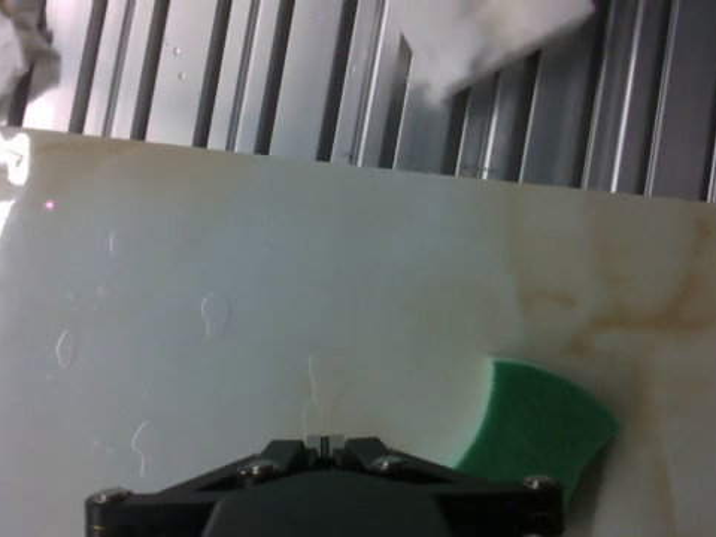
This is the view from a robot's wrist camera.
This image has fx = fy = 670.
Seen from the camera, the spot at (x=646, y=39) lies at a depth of 43.2 cm.
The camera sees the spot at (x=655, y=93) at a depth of 43.1 cm.
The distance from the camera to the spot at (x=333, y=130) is 42.7 cm.
